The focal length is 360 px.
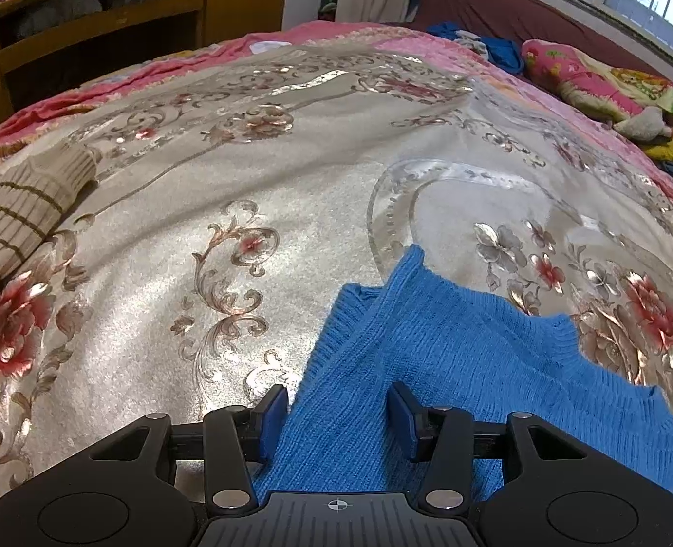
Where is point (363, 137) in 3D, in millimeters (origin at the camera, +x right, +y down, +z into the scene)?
(27, -139, 352)

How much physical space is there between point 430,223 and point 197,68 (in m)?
0.471

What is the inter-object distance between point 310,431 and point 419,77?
2.104ft

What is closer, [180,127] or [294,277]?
[294,277]

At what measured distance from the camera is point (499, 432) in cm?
7.9

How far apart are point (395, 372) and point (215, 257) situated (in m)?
0.135

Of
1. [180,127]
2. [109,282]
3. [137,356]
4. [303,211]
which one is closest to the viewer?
[137,356]

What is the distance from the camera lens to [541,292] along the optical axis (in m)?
0.248

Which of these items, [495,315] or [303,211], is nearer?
[495,315]

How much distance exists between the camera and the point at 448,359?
14.7 centimetres

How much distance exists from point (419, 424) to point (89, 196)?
0.307m

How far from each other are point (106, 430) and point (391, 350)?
142 millimetres

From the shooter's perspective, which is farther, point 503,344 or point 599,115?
point 599,115

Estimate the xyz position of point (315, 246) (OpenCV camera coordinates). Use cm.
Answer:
(-1.3, -1.7, 23.0)

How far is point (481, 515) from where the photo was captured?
4.8 centimetres

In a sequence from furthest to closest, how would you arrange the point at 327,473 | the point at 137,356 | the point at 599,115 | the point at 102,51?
the point at 599,115, the point at 102,51, the point at 137,356, the point at 327,473

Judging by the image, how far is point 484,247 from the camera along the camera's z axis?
263 millimetres

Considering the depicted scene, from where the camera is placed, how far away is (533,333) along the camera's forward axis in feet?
0.638

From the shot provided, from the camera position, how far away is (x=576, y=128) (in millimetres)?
614

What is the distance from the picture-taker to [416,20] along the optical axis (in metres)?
1.688

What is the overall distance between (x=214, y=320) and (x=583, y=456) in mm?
174

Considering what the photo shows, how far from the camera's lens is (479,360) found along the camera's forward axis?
169 mm

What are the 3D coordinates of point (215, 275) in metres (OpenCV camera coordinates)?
(-0.071, 0.001, 0.206)
